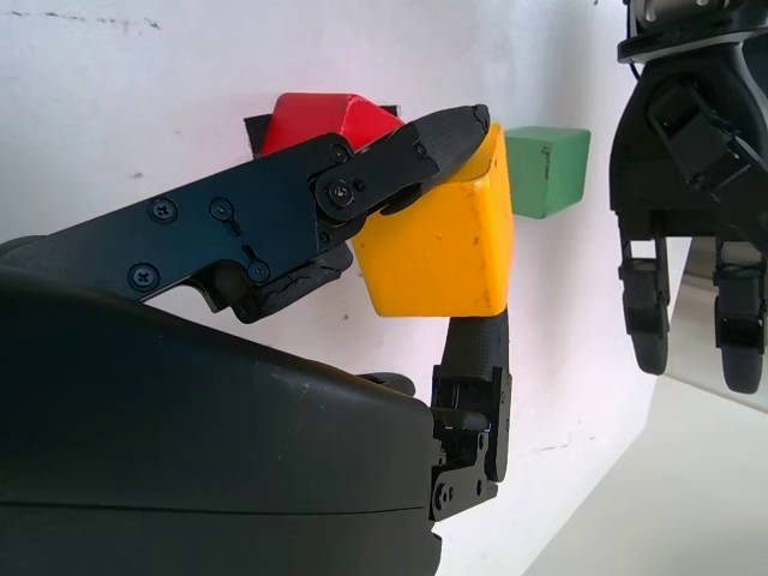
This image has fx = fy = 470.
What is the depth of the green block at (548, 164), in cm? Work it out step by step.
Real size ~ 5.9 cm
Opposite edges: (548, 127), (548, 216)
Size in the image = 216 - 127 = 89 px
Depth = focal length * real size / size in the image = 470 * 5.9 / 89 = 31.2 cm
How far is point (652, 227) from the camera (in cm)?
27.7
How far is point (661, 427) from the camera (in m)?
1.12
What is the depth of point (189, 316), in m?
0.20
